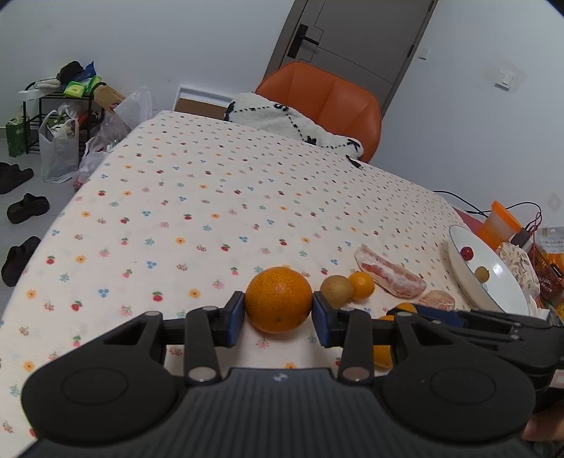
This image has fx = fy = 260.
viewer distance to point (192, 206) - 0.233m
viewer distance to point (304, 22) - 1.173m
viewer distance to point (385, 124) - 1.622m
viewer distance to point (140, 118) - 1.196m
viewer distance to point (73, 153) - 1.100m
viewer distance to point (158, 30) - 1.067m
